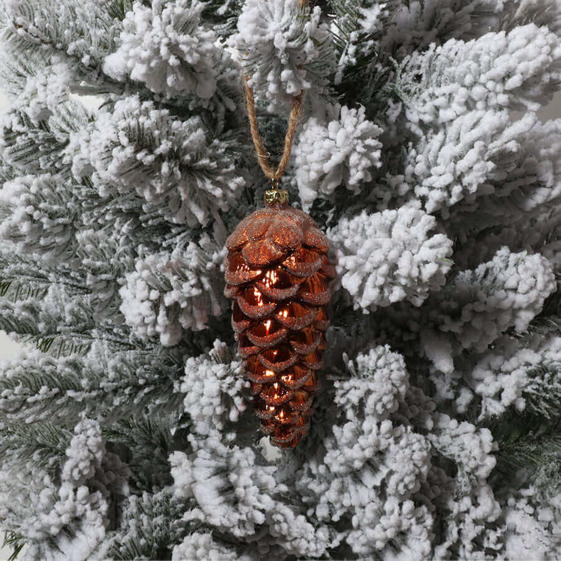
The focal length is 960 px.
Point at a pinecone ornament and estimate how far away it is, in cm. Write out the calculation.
Position in the image: (280, 313)
Edges: (273, 191), (286, 445)
Size in pixels = √((286 - 273)² + (445 - 191)²) = 254 px
Real size ≈ 14.8 cm
Depth = focal length × real size / size in pixels = 960 × 14.8 / 254 = 55.9 cm
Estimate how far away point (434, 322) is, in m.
0.608
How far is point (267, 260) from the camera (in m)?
0.540
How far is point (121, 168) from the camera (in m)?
0.527
